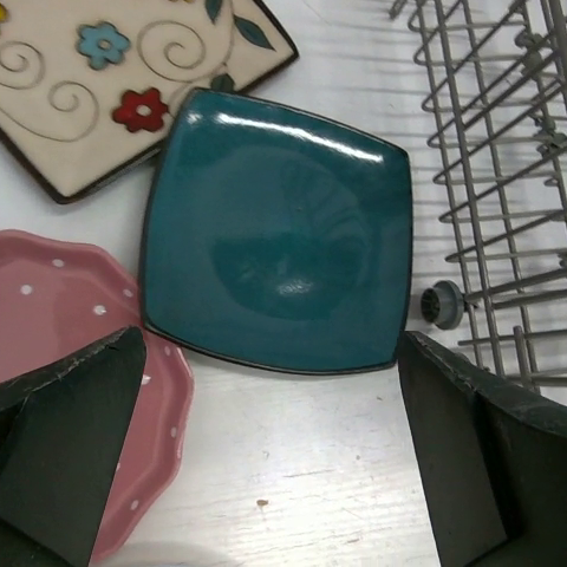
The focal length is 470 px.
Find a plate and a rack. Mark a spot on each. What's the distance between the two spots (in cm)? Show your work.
Plate: at (277, 247), depth: about 31.6 cm
Rack: at (547, 180), depth: about 38.3 cm
Offset in the image plane: about 23.3 cm
Depth offset = 38.3 - 31.6 = 6.7 cm
Total distance = sqrt(offset in the image plane^2 + depth offset^2) = sqrt(23.3^2 + 6.7^2) = 24.2 cm
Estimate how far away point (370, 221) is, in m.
0.336
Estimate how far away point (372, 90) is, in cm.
37.9
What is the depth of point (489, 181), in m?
0.367
